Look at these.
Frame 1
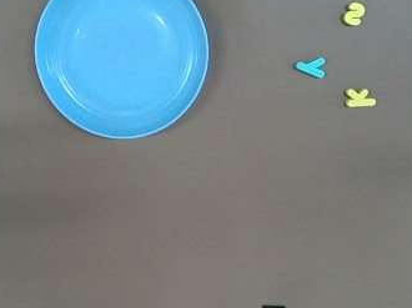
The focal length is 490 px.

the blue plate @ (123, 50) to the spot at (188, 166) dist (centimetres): 16
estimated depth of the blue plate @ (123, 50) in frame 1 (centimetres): 55
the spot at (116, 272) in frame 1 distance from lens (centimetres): 63
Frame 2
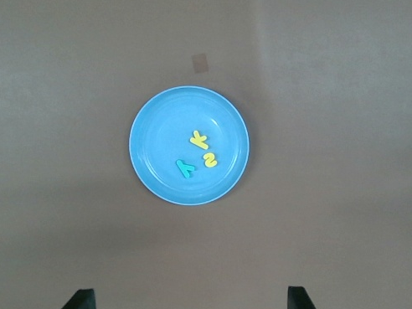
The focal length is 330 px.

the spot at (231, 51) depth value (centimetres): 54
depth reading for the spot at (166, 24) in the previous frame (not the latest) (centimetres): 55
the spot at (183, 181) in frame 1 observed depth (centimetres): 61
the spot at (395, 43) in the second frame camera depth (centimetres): 54
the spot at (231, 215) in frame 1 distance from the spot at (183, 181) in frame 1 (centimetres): 8
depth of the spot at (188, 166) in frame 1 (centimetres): 60
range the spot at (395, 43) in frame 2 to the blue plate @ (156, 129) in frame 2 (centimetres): 42
